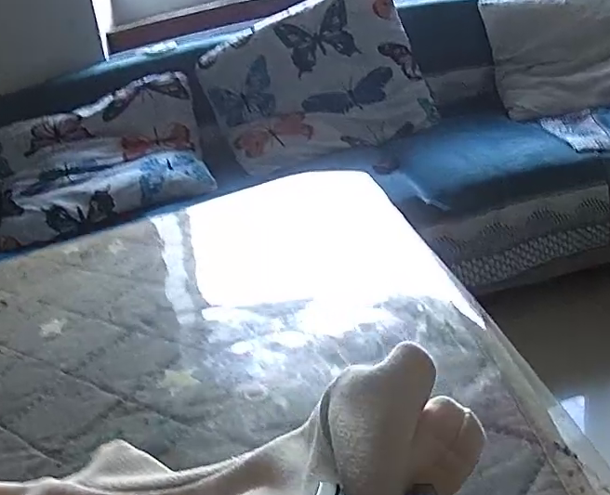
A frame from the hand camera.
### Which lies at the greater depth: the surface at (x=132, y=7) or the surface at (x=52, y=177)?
The surface at (x=132, y=7)

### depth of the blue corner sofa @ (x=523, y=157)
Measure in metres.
1.59 m

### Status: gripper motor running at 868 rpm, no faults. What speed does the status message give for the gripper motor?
868 rpm

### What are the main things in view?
Sofa, cushions, covered table, pale fabric-covered fingers

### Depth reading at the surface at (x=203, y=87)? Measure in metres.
1.98 m

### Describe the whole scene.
A table with a shiny clear cover over a grey quilted-looking cloth stands in front of a blue sofa with patterned cushions. Bright light reflects strongly off the tabletop. Pale, fabric-covered fingers reach in at the bottom of the picture.

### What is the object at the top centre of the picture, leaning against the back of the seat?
It is a white cushion with a butterfly print.

